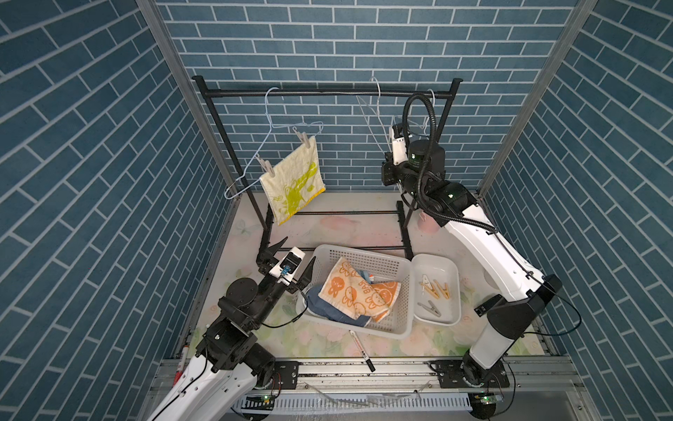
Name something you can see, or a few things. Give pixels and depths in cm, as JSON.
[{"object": "blue patterned towel", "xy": [319, 305], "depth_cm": 81.8}, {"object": "orange patterned towel", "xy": [347, 291], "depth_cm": 82.4}, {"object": "white perforated plastic basket", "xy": [387, 267], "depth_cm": 91.9}, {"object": "white rectangular tray", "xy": [436, 299], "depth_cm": 90.0}]
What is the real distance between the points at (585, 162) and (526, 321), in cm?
54.1
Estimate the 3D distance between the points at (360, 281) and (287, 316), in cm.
27.1
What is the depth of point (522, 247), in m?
0.997
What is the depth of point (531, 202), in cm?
94.0
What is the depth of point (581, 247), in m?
0.740
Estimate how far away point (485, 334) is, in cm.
57.8
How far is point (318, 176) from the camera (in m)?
0.963
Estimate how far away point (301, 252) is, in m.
0.555
